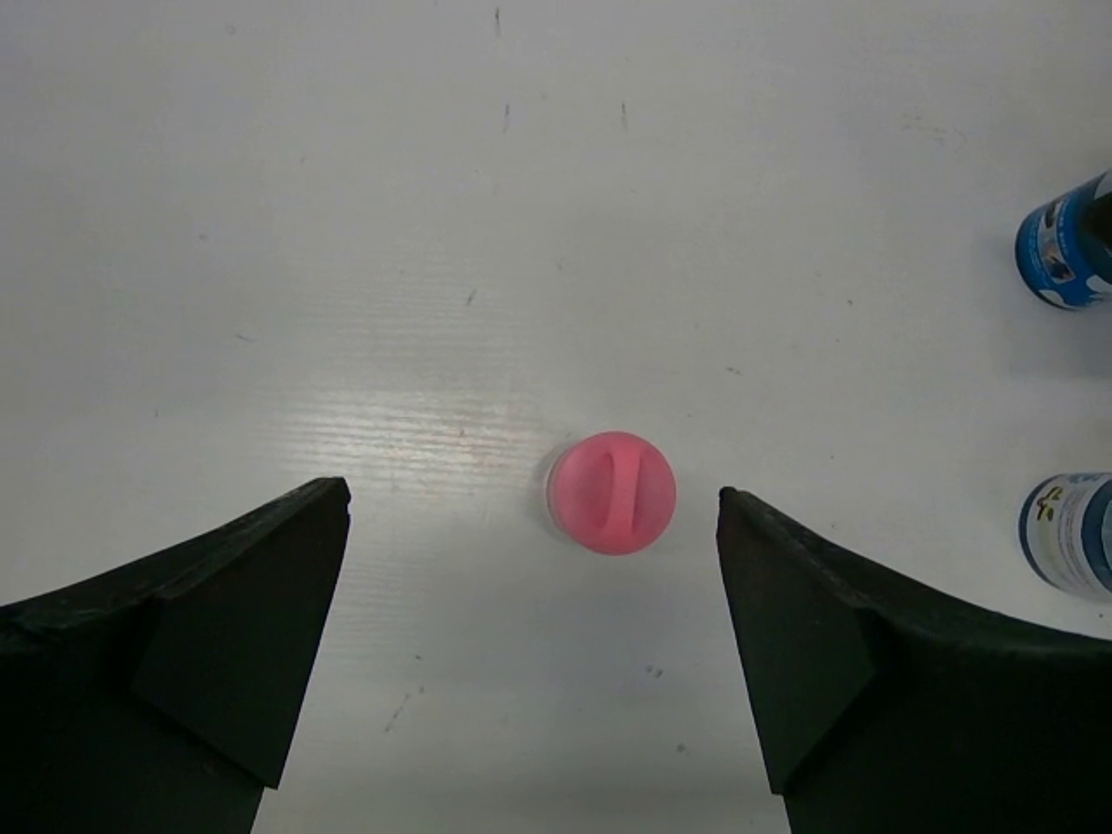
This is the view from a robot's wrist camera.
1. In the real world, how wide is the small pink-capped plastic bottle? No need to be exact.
4cm
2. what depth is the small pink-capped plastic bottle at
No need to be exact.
22cm
